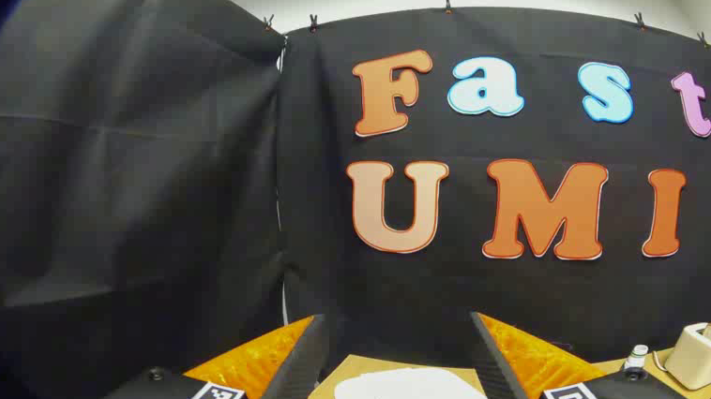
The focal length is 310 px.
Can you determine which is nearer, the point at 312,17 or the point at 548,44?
the point at 548,44

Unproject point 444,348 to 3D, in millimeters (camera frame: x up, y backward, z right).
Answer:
(-549, -820, 267)

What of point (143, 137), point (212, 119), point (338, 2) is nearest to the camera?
point (143, 137)

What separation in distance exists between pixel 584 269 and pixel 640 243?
0.671 ft

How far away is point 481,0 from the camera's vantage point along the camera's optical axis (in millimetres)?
754

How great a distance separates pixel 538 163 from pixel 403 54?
0.593 metres

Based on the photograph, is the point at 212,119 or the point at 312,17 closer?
the point at 212,119

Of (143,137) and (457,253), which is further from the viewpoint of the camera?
(457,253)

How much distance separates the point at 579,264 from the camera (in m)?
0.639

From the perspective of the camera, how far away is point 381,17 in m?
0.930

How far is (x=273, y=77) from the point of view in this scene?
41.98 inches

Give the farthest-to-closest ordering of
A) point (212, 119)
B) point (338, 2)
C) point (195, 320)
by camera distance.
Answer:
point (338, 2), point (212, 119), point (195, 320)

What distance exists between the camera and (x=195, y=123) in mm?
756

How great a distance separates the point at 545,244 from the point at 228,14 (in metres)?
1.326

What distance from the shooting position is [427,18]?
2.796 feet

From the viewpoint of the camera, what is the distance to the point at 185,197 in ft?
2.357

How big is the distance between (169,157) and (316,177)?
0.526 metres

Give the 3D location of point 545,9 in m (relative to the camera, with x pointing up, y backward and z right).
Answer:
(0.730, -0.654, 0.606)

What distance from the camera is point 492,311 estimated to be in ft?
2.456

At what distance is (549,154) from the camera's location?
69.0 cm

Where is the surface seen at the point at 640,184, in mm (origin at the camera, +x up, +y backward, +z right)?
(43, -561, 798)

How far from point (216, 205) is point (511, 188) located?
2.750 feet

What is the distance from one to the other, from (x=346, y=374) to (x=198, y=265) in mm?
542
